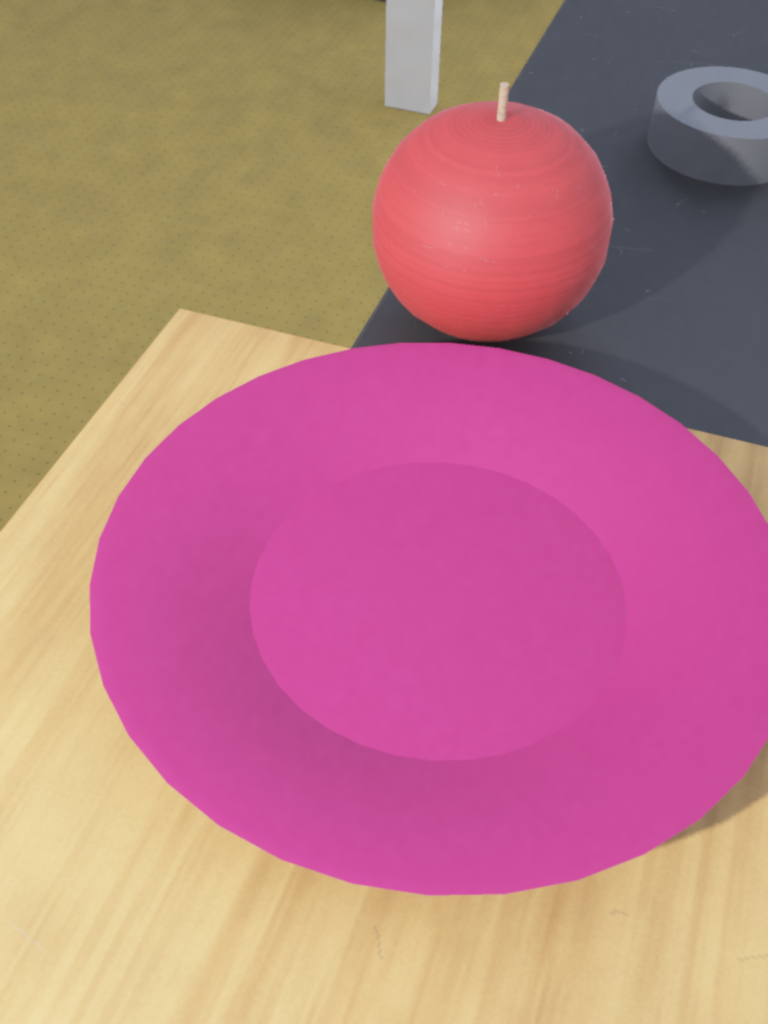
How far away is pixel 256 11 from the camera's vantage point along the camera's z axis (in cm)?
208.3

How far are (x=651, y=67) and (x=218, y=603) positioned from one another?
347 mm

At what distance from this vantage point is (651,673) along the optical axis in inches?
9.70

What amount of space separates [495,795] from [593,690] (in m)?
0.04

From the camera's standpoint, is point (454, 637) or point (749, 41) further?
point (749, 41)

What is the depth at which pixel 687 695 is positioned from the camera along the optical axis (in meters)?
0.24

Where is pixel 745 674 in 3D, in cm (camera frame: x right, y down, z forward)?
(8.0, 3.6, 23.8)

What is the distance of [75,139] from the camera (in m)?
1.74

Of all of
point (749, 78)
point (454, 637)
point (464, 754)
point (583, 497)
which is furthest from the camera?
point (749, 78)

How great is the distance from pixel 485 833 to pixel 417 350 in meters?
0.15

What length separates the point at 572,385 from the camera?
0.30 meters

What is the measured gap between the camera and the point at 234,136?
1751mm

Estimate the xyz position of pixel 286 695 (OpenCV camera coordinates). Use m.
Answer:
(-0.022, 0.042, 0.245)

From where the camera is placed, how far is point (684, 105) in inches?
16.25

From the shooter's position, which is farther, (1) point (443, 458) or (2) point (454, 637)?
(1) point (443, 458)

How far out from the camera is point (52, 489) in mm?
294

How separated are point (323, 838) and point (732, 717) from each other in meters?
0.09

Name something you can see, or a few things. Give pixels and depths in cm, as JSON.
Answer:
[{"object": "plate", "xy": [438, 619], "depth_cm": 26.1}]
